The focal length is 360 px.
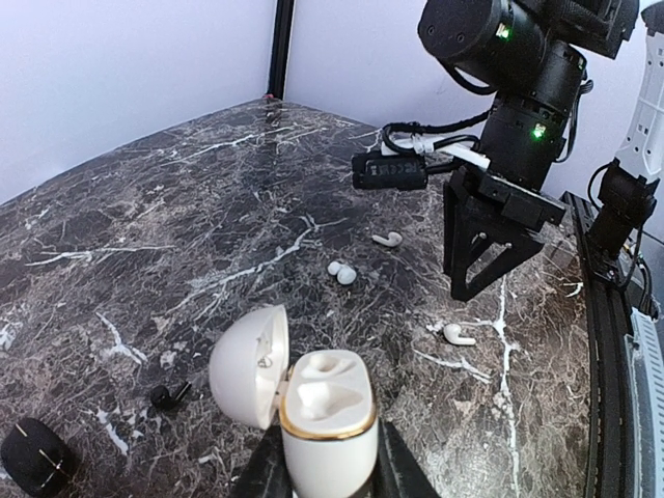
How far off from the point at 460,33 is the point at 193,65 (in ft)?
1.97

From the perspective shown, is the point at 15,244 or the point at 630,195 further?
the point at 630,195

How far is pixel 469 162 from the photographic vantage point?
21.6cm

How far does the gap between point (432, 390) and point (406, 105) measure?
25.17 inches

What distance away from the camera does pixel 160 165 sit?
0.46m

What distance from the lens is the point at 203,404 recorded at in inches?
8.49

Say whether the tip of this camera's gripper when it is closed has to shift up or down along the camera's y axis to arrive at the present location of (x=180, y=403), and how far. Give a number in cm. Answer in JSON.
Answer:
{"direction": "down", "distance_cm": 4.9}

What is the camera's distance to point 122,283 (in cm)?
28.6

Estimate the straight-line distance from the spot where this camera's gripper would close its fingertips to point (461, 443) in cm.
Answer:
17.4

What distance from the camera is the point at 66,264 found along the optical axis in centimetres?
29.1

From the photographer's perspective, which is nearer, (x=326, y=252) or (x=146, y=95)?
(x=326, y=252)

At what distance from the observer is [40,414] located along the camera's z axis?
0.18m

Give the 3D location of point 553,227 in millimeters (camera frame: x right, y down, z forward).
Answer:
(363, -36, 481)

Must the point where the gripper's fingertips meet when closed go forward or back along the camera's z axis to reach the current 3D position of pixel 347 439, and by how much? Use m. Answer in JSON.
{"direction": "back", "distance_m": 0.028}

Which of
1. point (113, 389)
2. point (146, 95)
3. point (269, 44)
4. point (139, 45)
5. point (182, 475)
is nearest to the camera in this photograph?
point (182, 475)

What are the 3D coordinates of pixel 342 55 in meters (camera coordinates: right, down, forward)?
(0.044, -0.445, 0.729)

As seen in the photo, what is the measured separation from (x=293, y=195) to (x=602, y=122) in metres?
0.62

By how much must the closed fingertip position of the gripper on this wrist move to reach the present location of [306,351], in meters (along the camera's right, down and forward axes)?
(-0.015, 0.022, 0.171)

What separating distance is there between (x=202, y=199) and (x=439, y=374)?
0.32 meters

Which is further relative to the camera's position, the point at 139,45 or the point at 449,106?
the point at 449,106

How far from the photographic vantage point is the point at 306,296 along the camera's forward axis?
1.011 ft

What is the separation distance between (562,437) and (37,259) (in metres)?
0.51

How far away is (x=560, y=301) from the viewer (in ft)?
1.14

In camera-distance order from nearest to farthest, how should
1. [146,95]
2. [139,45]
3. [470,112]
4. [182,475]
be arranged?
[182,475]
[139,45]
[146,95]
[470,112]

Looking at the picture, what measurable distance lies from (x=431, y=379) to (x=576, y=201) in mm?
578

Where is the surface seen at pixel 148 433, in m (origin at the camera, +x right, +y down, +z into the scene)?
(-0.113, 0.118, 0.191)

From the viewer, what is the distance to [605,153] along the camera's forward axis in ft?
1.77
